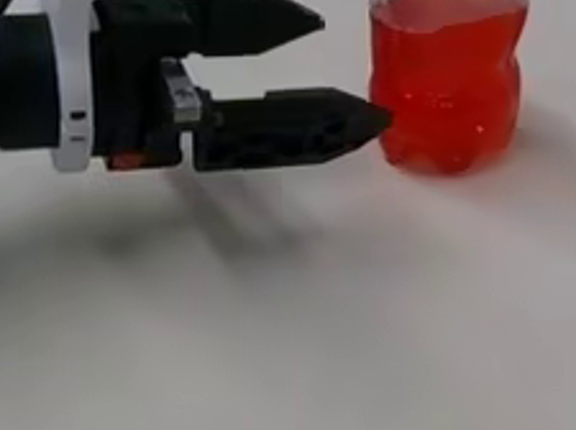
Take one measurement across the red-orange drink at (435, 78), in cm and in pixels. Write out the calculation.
Real span ≈ 5.7 cm
Opposite edges: (372, 78), (518, 78)
Apparent span = 518 − 372 = 146 px
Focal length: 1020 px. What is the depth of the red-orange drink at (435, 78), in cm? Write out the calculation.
Distance = focal length × real span ÷ apparent span = 1020 × 5.7 ÷ 146 = 39.8 cm
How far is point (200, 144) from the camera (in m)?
0.357
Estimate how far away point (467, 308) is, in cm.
35.2
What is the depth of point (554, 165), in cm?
41.9
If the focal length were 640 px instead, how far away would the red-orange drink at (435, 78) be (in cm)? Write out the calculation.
Distance = focal length × real span ÷ apparent span = 640 × 5.7 ÷ 146 = 25.0 cm
